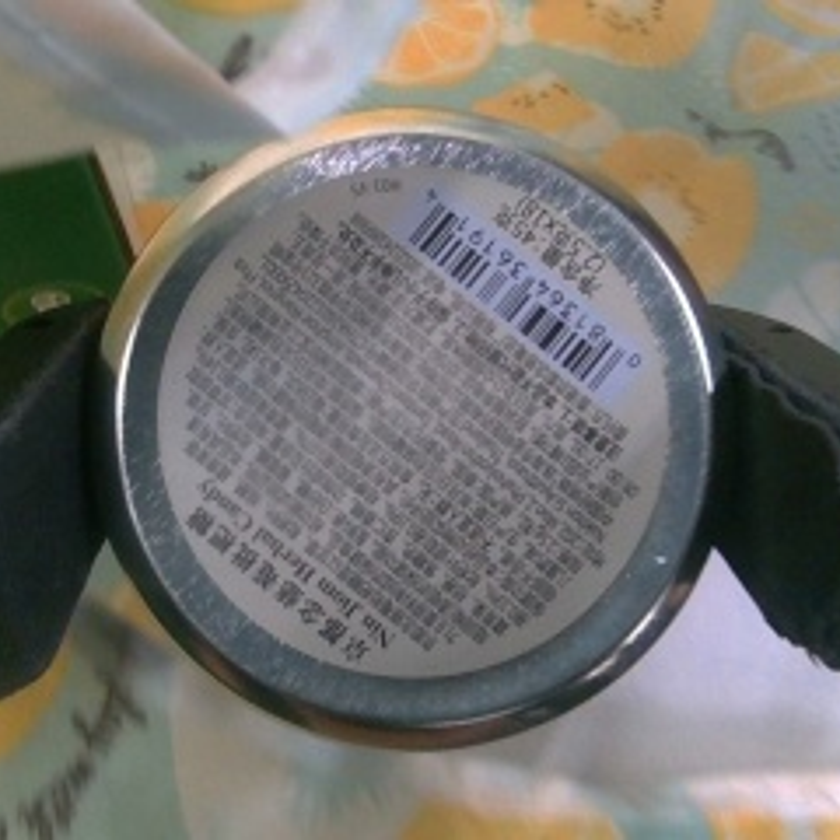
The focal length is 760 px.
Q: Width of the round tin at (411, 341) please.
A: 6.0 cm.
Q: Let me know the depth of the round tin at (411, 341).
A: 7.4 cm.
